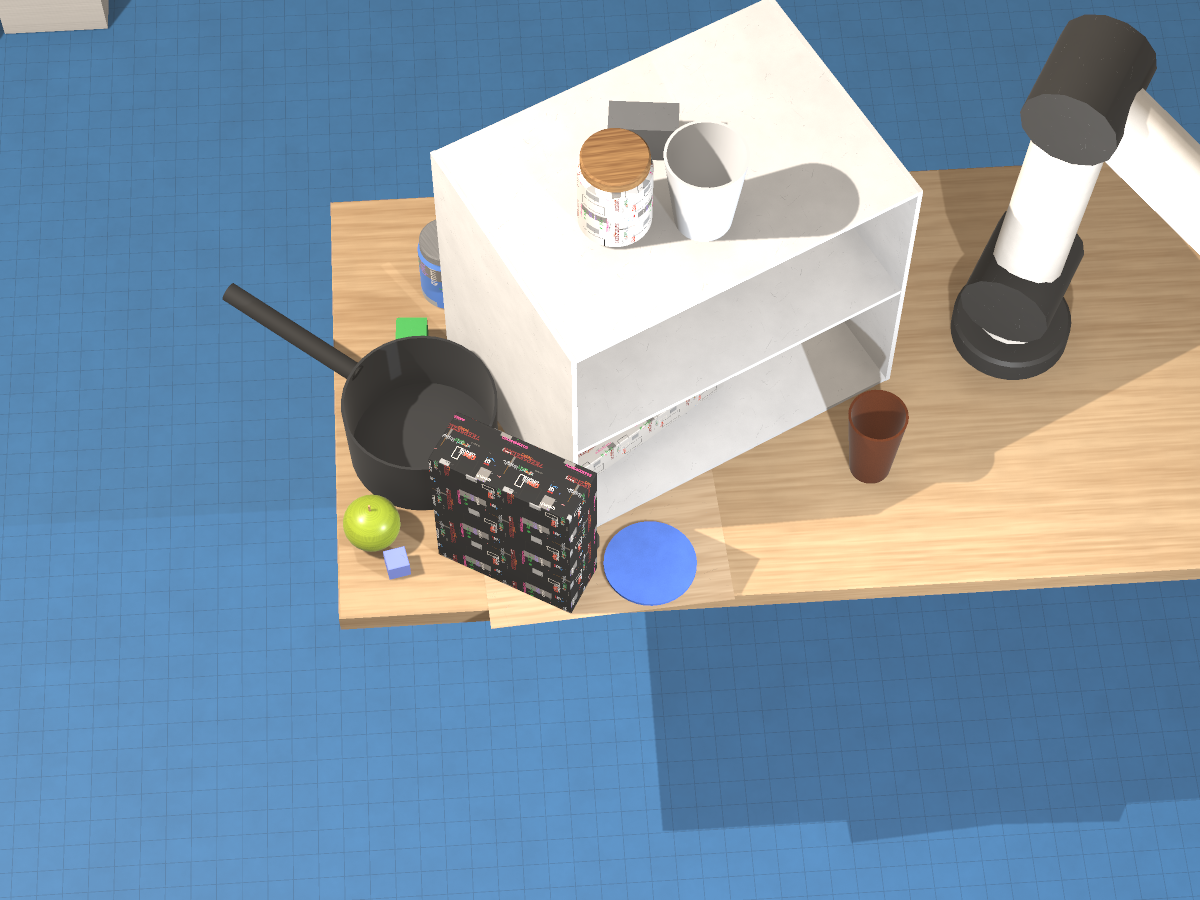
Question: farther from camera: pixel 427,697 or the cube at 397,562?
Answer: Pixel 427,697

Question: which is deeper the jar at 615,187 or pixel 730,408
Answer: Pixel 730,408

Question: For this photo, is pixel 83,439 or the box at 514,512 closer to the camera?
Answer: The box at 514,512

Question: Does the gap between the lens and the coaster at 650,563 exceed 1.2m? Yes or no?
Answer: Yes

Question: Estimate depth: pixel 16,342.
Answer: About 3.84m

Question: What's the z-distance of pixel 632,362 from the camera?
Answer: About 2.86m

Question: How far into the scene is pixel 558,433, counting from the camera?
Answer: About 2.82m

